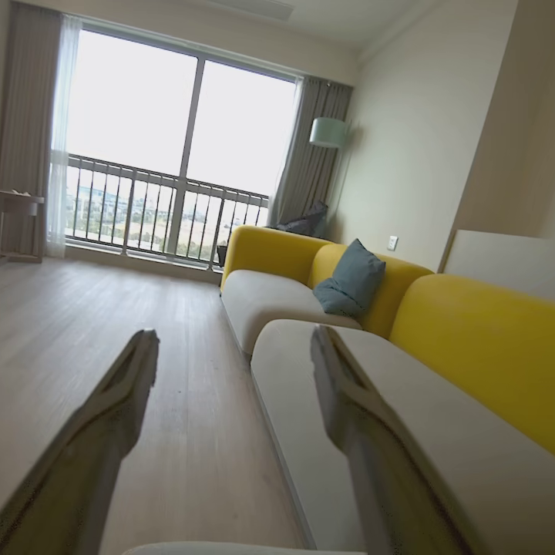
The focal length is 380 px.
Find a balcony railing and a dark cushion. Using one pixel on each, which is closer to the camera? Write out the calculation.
Balcony railing: at (124, 197), depth ~ 364.8 cm
Dark cushion: at (346, 291), depth ~ 178.4 cm
Compare the depths: 178.4 < 364.8
Closer to the camera: dark cushion
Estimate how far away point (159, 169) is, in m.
3.610
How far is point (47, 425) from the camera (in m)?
1.178
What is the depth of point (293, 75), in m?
3.406
